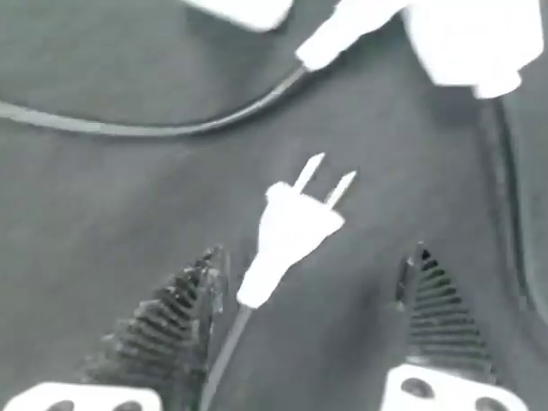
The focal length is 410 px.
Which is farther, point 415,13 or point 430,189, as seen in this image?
point 430,189

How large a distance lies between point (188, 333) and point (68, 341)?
0.065 meters

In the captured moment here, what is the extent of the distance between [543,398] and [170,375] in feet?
0.528

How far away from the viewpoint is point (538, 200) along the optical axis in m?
0.148

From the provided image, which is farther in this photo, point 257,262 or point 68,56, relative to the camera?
point 257,262

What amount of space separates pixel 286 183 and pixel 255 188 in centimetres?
1.0

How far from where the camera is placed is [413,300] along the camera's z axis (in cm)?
10.4

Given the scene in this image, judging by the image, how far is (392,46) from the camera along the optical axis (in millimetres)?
131

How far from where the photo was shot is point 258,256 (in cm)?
13.6

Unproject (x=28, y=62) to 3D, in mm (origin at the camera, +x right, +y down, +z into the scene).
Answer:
(-69, -40, 115)

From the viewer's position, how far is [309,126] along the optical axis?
0.429ft

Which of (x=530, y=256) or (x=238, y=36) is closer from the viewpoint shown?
(x=238, y=36)

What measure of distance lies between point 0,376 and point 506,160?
0.185 meters

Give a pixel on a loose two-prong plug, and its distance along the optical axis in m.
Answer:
(292,223), 0.135 m

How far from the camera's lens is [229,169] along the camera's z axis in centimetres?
12.9

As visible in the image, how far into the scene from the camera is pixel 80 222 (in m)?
0.126

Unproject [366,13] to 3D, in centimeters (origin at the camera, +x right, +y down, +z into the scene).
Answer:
(2.5, -5.1, 10.9)

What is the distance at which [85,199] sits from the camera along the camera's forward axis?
0.408ft
